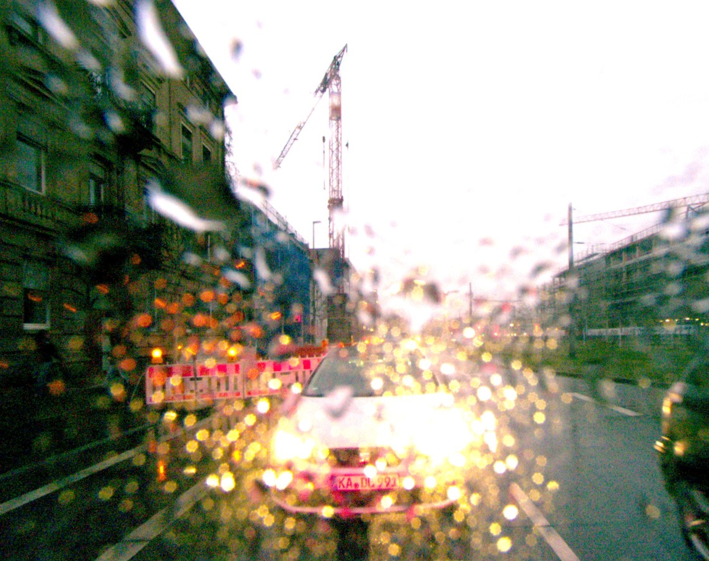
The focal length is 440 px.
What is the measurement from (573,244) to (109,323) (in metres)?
24.9

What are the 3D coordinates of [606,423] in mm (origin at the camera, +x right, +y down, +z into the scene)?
(4512, 2538, 7172)

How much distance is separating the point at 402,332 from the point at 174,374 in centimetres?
2309

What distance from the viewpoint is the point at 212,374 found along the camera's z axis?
427 inches

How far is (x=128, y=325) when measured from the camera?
1630cm

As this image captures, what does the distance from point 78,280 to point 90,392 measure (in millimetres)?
3299

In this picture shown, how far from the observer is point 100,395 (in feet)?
40.9

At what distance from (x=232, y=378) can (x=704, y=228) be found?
8745 centimetres

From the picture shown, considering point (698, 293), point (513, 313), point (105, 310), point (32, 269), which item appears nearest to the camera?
point (32, 269)

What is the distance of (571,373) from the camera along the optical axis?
14.8m

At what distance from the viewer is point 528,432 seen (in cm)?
682

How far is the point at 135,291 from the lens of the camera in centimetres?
1664

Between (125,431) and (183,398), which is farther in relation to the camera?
(183,398)

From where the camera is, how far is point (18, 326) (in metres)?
11.6

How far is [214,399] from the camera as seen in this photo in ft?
35.5

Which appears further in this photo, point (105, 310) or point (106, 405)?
point (105, 310)

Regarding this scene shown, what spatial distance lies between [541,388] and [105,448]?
10.3 m

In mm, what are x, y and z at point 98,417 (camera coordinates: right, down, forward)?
(-5411, 3004, 9692)

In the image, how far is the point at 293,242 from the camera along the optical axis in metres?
34.5

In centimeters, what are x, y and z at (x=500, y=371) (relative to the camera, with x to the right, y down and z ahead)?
(612, 379, 1739)

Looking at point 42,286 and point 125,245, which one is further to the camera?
point 125,245

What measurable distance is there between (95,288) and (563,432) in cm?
1520

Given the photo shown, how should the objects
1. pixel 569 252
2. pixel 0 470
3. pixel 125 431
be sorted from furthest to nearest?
pixel 569 252 → pixel 125 431 → pixel 0 470
